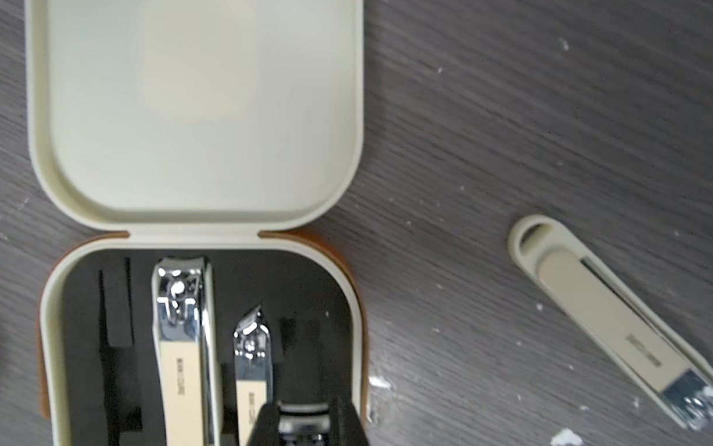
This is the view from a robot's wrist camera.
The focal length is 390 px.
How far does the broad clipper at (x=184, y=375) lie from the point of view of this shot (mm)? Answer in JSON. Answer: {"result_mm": 128}
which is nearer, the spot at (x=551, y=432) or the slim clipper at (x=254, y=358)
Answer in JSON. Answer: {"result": "slim clipper at (x=254, y=358)"}
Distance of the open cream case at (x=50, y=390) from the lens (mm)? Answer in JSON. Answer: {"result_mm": 125}
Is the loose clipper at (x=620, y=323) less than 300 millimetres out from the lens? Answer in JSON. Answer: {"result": true}
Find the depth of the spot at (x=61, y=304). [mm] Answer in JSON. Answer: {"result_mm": 122}
